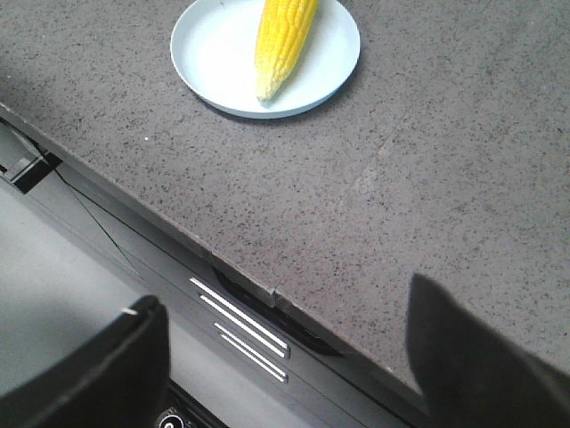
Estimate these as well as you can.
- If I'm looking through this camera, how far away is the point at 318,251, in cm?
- 34.1cm
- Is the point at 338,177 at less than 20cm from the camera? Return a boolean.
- false
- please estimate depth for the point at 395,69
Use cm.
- 43.6cm
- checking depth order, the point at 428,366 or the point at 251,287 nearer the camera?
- the point at 428,366
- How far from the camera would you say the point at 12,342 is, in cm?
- 110.7cm
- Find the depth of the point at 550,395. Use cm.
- 6.7cm
